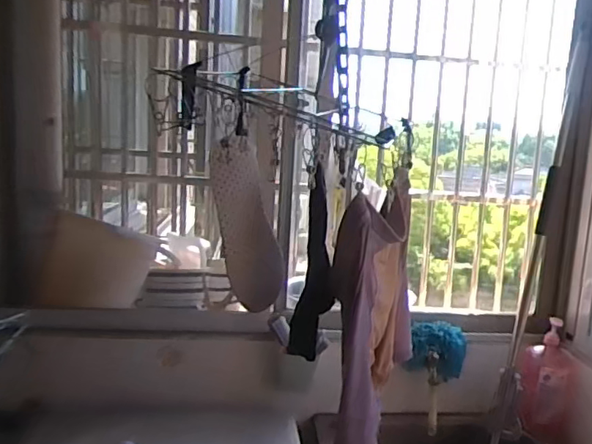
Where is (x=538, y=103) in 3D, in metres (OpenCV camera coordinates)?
(0.885, -0.431, 1.952)

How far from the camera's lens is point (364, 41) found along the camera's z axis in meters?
1.815

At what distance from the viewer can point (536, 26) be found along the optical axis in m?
1.867

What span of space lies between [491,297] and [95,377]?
1.371 metres

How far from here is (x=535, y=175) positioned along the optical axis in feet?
6.654

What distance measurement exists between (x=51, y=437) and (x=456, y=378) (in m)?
0.934

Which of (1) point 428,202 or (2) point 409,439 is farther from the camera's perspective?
(1) point 428,202

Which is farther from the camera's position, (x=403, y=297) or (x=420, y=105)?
(x=420, y=105)

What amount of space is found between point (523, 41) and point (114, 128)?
5.023 feet

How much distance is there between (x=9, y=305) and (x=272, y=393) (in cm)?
67.6

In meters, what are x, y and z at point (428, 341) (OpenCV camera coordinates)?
(0.339, 0.303, 1.374)

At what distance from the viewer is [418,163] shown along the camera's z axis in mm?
1930

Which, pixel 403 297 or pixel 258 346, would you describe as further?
pixel 258 346

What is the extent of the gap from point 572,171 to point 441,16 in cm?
74.4

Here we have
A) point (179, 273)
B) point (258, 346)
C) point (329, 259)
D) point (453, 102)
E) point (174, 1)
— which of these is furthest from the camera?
point (453, 102)

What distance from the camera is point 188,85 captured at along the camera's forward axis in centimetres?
63.1

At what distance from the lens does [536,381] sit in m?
1.328

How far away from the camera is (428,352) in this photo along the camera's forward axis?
53.50 inches

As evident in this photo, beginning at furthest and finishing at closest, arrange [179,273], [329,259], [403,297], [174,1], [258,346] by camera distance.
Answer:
[174,1] → [179,273] → [258,346] → [403,297] → [329,259]

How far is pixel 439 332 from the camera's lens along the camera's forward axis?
4.504ft

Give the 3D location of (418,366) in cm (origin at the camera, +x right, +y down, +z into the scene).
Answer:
(30.6, 36.1, 134.8)

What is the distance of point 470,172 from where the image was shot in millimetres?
1978

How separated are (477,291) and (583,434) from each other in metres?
0.723
